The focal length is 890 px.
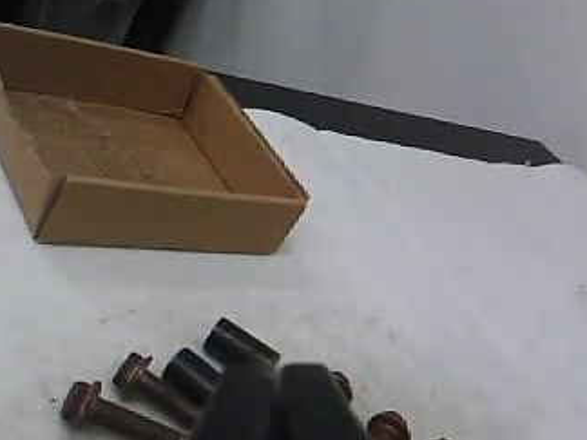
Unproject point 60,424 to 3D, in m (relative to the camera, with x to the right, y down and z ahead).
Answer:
(-0.089, 0.078, 0.344)

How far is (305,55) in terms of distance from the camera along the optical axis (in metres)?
1.24

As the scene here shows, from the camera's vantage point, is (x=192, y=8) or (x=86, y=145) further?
(x=192, y=8)

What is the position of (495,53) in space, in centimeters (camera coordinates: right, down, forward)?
(21.8, -18.0, 97.1)

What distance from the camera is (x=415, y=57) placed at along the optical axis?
106.3 centimetres

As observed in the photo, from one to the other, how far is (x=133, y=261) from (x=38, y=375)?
0.11 meters

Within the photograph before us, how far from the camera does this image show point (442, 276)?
60.9cm

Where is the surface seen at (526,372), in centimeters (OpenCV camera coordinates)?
(14.1, 9.2, 55.5)

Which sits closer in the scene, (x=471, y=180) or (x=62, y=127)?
(x=62, y=127)

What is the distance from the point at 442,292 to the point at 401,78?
0.54 m

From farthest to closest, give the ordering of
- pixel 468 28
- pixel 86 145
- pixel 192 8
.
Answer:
pixel 192 8 > pixel 468 28 > pixel 86 145

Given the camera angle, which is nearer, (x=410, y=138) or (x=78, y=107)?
(x=78, y=107)

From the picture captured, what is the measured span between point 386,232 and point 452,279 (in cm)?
5.4

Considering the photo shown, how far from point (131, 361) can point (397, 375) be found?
17.0 centimetres

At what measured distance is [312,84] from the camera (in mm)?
1218

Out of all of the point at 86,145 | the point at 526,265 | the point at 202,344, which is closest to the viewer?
the point at 202,344

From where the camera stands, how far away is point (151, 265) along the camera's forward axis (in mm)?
460

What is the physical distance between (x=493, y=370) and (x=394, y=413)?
0.429 ft

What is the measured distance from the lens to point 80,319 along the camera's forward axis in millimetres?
398

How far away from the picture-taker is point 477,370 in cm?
53.1

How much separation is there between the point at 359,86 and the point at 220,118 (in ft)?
1.91

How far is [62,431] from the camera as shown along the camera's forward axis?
1.122 ft

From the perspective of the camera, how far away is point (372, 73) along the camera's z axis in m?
1.12
